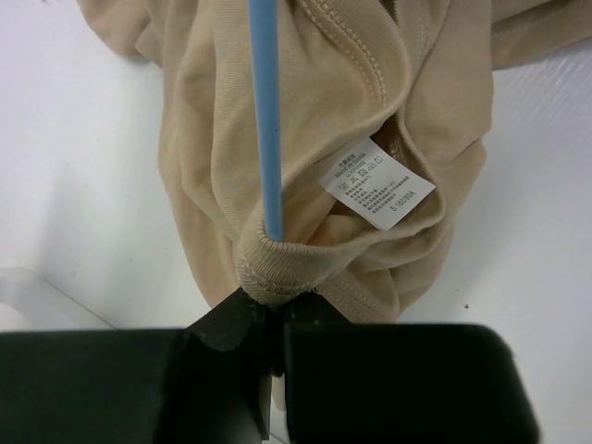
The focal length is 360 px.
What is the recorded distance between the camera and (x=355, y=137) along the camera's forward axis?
12.2 cm

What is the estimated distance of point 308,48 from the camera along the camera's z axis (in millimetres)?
123

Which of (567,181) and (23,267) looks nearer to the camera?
(567,181)

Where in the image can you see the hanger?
(266,111)

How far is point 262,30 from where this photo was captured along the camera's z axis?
6.9 centimetres

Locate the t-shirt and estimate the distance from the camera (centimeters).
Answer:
[417, 101], 14.6 centimeters

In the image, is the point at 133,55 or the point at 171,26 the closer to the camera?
the point at 171,26

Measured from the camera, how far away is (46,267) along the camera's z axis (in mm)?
334

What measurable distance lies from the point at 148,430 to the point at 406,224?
11.5 centimetres

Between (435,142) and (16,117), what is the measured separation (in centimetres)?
33.1

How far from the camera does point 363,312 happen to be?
0.149 metres

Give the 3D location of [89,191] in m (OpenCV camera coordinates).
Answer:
(-0.168, -0.024, 0.287)

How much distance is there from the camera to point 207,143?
0.163 meters

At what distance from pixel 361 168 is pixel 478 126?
67mm

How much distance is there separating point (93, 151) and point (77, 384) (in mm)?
287

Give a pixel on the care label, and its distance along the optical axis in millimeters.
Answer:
[376, 184], 126 millimeters

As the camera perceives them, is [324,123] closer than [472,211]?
Yes

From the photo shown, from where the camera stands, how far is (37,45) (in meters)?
0.267

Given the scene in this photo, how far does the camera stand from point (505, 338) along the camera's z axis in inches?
7.73

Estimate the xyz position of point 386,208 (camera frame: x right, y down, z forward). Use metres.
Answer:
(0.030, -0.005, 0.126)
